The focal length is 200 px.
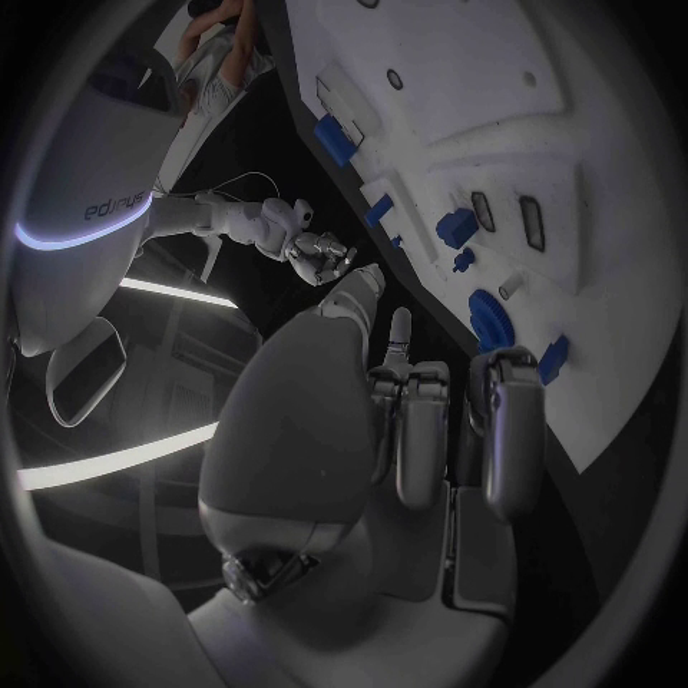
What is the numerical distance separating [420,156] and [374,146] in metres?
0.082

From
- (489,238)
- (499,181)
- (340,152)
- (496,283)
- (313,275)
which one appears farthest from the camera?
(313,275)

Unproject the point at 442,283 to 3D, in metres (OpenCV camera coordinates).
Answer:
(0.151, -0.077, 0.278)

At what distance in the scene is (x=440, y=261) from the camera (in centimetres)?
23.3

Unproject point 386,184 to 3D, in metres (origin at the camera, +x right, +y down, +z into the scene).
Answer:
(0.046, -0.150, 0.195)

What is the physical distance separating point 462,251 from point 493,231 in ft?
0.247

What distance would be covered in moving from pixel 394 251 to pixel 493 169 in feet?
1.434

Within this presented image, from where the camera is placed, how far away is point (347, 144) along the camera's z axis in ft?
0.675

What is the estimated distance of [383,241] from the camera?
1.708 feet

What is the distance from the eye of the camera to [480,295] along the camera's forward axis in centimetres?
16.2

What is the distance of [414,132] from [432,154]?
0.020 m

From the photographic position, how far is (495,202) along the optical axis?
0.254ft

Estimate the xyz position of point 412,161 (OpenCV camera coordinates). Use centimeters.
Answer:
(5.9, -13.2, 13.9)

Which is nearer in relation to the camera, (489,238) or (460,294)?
(489,238)

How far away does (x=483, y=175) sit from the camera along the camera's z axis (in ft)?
0.239

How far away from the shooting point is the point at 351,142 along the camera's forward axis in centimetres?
20.7

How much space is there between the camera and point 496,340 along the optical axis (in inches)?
6.38

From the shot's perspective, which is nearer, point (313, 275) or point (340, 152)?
point (340, 152)

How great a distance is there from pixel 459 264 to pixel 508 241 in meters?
0.070

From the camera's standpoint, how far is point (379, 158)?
0.616ft

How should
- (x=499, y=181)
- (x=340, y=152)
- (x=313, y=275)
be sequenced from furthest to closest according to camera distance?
(x=313, y=275) > (x=340, y=152) > (x=499, y=181)

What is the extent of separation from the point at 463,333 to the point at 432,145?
28.8 centimetres

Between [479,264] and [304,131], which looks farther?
[304,131]
